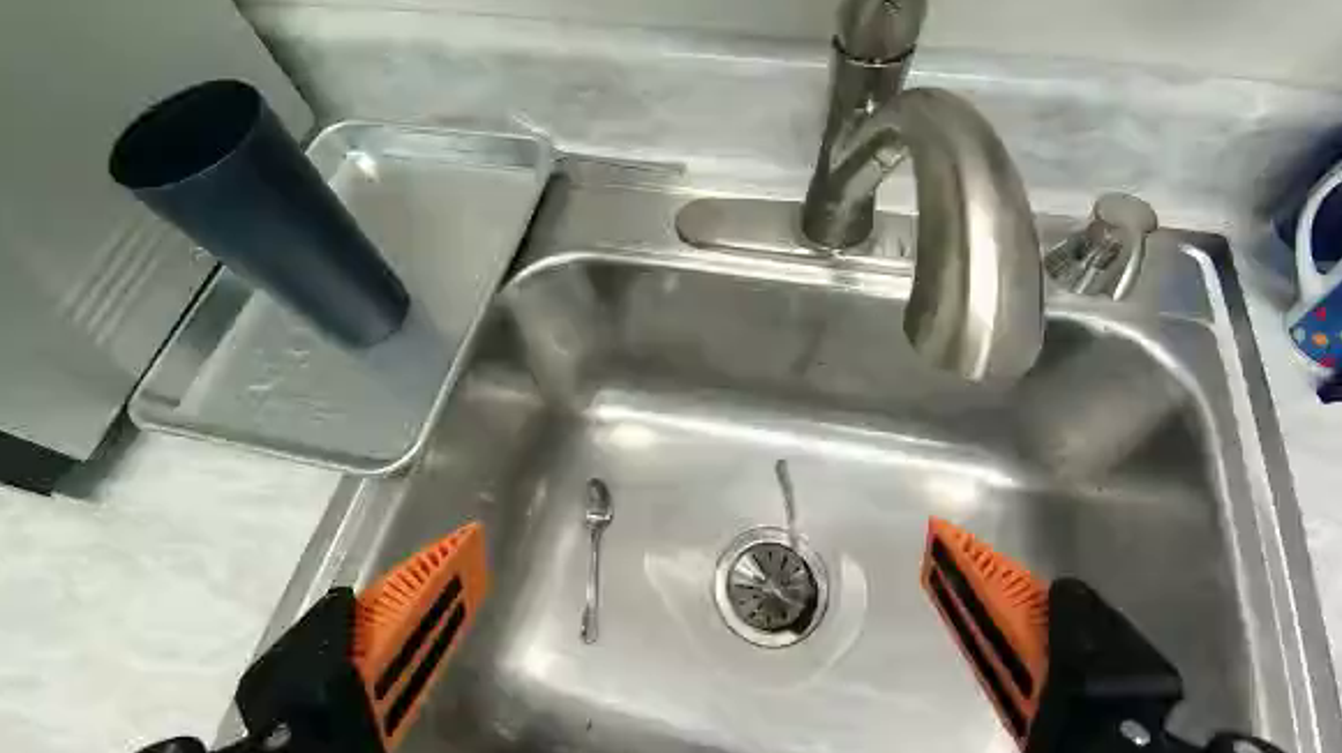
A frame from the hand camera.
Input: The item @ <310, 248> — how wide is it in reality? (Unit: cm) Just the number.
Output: 8.1
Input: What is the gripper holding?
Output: The gripper isn't holding anything.
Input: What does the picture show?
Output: An open gripper with orange fingertips is over a metal sink with utensils in it, next to a tray with a dark tumbler on it.
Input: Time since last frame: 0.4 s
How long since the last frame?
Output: It has been 0.4 s since the last frame.
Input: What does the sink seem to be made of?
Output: Stainless steel
